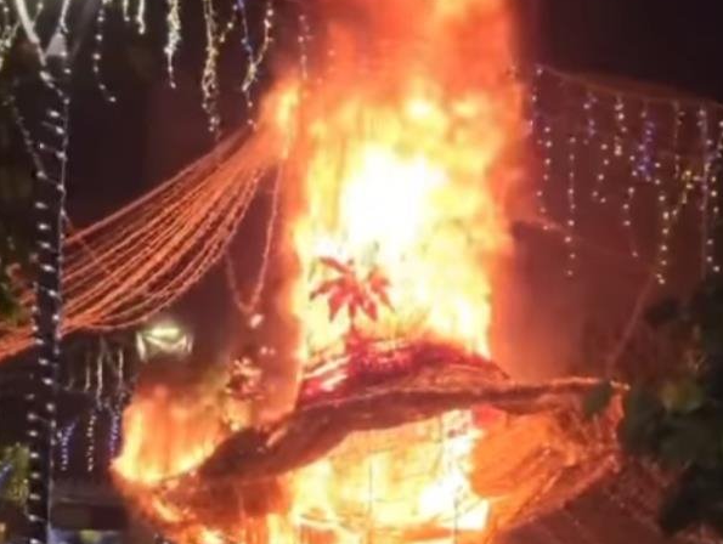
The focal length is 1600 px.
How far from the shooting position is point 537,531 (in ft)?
53.7

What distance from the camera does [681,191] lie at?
55.6ft

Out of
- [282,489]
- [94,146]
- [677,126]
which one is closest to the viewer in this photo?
[282,489]

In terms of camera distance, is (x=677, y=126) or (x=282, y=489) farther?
(x=677, y=126)

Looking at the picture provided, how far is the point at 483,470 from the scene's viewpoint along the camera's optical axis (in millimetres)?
13907

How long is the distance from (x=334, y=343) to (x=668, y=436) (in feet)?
33.2

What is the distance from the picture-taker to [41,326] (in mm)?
8140

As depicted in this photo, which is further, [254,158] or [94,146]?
[94,146]

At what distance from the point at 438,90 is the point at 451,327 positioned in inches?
94.8

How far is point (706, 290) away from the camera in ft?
15.3

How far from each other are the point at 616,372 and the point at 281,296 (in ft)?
15.3

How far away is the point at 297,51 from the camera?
15.9m

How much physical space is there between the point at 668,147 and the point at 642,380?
1246cm

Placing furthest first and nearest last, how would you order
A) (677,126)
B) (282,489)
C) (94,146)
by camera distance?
(94,146), (677,126), (282,489)

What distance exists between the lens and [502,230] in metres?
16.2

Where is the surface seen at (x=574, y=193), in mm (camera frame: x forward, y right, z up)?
(16815, 2239, 825)

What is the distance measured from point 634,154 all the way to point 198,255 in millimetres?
4689

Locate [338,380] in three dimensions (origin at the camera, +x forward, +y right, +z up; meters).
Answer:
(13.94, -0.20, -0.95)

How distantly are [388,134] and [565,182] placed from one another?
2.43 metres

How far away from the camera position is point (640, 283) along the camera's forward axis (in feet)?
55.5

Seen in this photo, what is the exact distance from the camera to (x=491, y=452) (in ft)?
45.2

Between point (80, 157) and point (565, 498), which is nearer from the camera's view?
point (565, 498)

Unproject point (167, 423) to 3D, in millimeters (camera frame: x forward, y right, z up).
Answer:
(15245, -1857, -1445)
